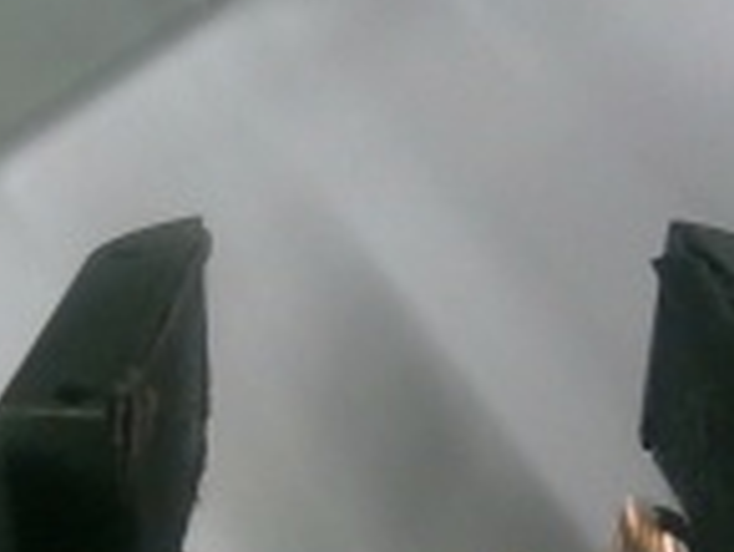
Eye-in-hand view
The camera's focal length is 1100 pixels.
The camera is separated from point 286,407 by 15 centimeters.
The camera is separated from point 103,341 by 8 centimeters.
The camera is separated from point 407,103 by 16 centimeters.
The camera is separated from point 680,63 by 16 centimeters.
The camera is separated from point 397,7 by 16 centimeters.
The camera is separated from point 701,159 by 15 centimeters.
In camera coordinates, point 650,2 has a depth of 16 centimeters.
